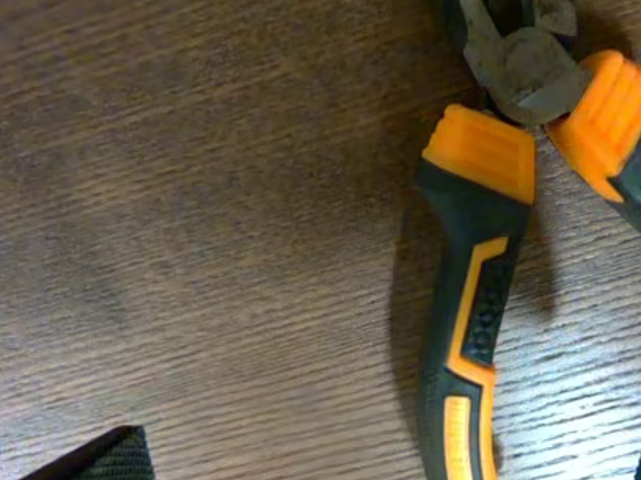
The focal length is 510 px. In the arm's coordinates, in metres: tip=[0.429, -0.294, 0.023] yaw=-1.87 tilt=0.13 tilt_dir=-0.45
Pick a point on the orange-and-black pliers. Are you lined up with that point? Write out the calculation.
Orange-and-black pliers: pixel (604, 104)
Where the gripper would land: (385, 375)
Error right in the image ≈ 0.036 m
Error up in the image ≈ 0.062 m
Image right, in the arm's axes = (cos(yaw), sin(yaw)) = (cos(-1.87), sin(-1.87)) = (-0.295, -0.956)
Image up, in the arm's axes = (-sin(yaw), cos(yaw)) = (0.956, -0.295)
Move = error right · image right + error up · image up = 0.036 · (-0.295, -0.956) + 0.062 · (0.956, -0.295) = (0.049, -0.053) m
Target = tip + move = (0.429, -0.294) + (0.049, -0.053) = (0.478, -0.347) m
Distance to move = √(0.049² + (-0.053)²) = 0.072 m
Lined up (within 0.02 m)? 0.072 ≥ 0.02, so no
